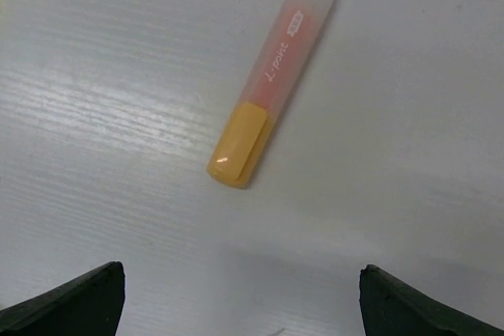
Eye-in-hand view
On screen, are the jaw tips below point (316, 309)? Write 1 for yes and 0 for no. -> 0
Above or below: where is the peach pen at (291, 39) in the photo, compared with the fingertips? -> above
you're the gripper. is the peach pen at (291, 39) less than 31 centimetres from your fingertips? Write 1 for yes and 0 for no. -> 1
